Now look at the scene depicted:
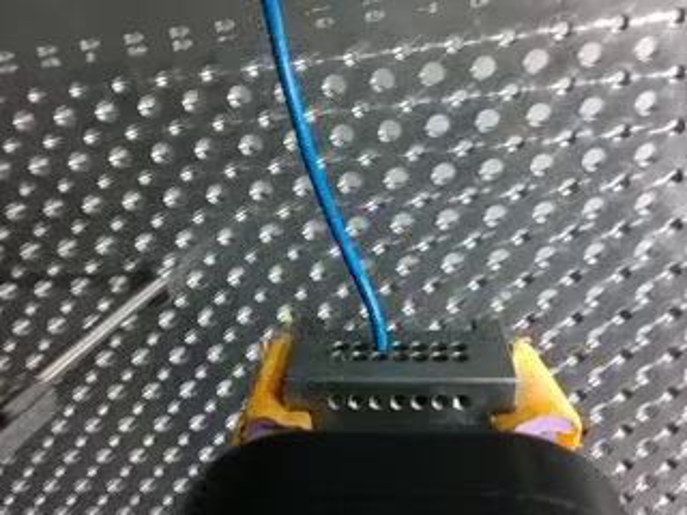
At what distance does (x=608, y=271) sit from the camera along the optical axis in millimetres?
268

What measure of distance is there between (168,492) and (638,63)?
0.315 metres

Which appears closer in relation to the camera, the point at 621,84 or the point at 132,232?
the point at 621,84

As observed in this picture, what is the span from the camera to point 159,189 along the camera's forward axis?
0.968 feet

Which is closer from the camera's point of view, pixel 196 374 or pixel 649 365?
pixel 649 365

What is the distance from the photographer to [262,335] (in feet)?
1.027

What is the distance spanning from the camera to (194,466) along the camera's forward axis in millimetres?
352

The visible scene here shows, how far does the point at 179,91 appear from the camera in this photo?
0.277 m

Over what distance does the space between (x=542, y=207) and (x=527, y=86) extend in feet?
0.161

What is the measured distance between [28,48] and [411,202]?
0.172 metres

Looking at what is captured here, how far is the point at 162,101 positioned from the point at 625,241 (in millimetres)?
202

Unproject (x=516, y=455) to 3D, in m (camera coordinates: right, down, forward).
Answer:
(0.021, 0.024, 0.078)

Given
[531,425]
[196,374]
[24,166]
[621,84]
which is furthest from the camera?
[196,374]

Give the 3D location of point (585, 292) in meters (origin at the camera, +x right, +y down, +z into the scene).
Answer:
(0.104, 0.015, 0.273)

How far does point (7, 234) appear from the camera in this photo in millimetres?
322

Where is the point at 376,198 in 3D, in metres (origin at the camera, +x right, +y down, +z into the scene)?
(0.014, -0.025, 0.278)

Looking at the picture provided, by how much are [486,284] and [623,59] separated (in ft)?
0.344

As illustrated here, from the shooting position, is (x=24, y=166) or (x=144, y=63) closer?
(x=144, y=63)

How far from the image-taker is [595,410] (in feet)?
0.965

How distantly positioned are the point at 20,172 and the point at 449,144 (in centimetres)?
19.4

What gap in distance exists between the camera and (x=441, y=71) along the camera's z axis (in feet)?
0.828

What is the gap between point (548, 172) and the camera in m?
0.258

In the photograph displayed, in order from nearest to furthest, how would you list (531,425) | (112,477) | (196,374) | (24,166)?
1. (531,425)
2. (24,166)
3. (196,374)
4. (112,477)
